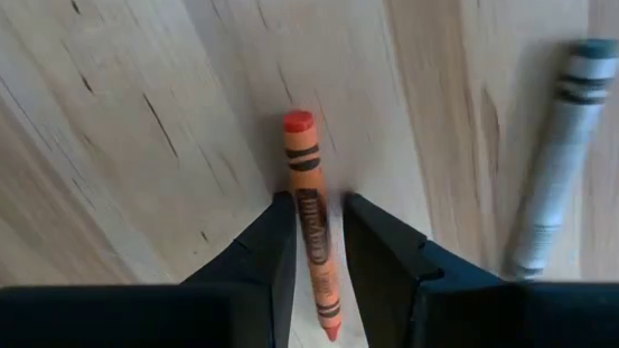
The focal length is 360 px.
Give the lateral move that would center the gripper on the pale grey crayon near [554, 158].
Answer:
Right by 6.2 centimetres.
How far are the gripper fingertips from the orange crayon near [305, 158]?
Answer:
2.2 centimetres.
